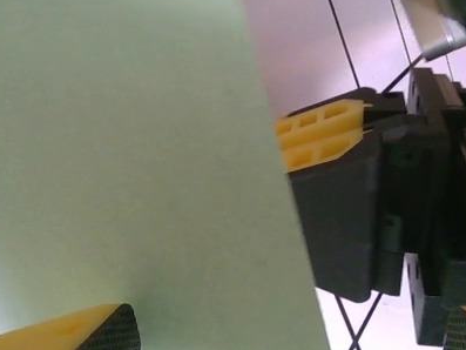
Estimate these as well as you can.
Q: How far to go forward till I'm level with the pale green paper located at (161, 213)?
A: 9 millimetres
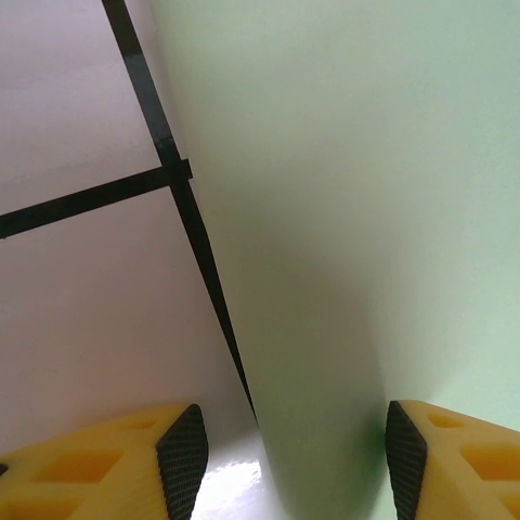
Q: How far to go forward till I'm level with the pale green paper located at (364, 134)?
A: 32 millimetres
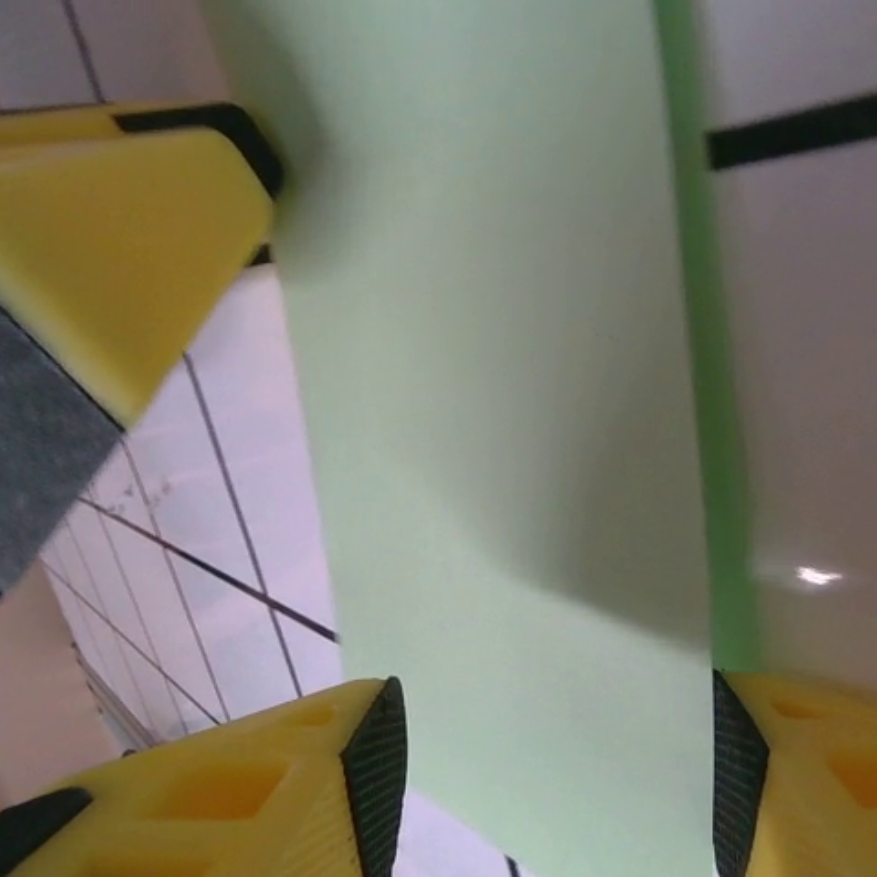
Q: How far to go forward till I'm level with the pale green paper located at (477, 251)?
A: 37 millimetres
